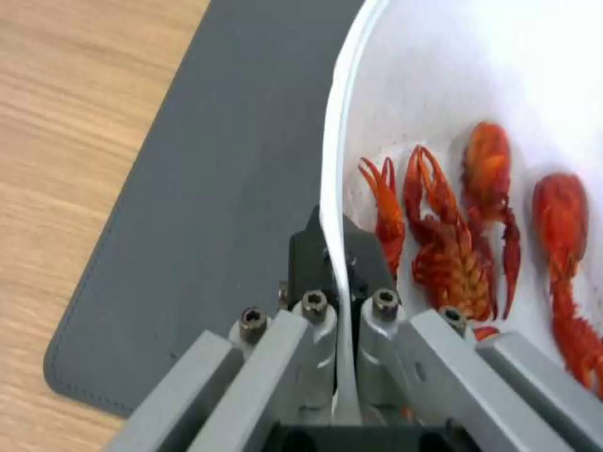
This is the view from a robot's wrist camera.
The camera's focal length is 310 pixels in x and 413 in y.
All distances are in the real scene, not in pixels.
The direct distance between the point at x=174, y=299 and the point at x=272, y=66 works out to 16.0 centimeters.
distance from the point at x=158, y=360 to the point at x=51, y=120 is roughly 15.3 centimeters
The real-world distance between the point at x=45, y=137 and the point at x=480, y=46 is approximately 28.8 centimeters.
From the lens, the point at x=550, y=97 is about 19.1 centimeters away.
